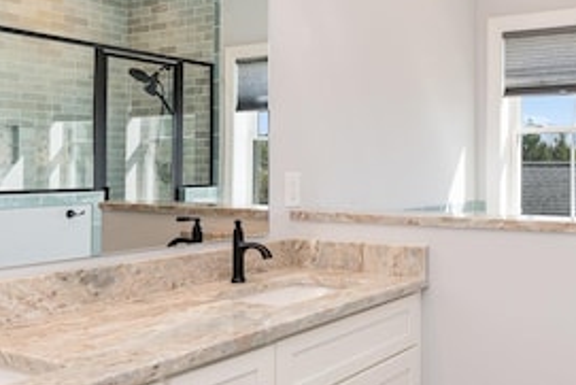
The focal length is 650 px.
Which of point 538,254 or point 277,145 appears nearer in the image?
point 538,254

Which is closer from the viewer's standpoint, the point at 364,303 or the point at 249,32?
the point at 364,303

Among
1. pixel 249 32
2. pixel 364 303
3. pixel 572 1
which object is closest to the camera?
pixel 364 303

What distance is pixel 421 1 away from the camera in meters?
3.36

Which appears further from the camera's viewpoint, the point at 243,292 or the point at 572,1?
the point at 572,1

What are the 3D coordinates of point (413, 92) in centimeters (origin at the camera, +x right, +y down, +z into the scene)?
(66, -53, 333)

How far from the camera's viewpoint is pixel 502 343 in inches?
81.0

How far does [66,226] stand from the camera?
1.99m

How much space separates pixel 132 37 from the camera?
2149 millimetres

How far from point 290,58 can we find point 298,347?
4.08 ft

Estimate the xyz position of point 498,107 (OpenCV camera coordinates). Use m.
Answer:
(1.30, -0.53, 3.83)

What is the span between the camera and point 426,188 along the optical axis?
3.46 meters

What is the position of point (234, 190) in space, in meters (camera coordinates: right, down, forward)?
(-0.17, -0.01, 2.45)

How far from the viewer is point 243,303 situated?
1980mm

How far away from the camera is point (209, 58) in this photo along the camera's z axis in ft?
7.74

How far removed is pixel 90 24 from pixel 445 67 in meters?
2.12

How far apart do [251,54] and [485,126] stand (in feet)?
6.43

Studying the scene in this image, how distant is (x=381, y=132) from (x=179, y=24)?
1189 millimetres

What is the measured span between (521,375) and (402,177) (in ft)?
4.67

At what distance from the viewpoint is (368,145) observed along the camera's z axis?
3.01 metres

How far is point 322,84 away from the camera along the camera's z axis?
2.74 meters

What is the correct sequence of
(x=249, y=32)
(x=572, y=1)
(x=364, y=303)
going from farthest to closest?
(x=572, y=1) → (x=249, y=32) → (x=364, y=303)

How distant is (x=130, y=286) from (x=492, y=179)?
250 centimetres
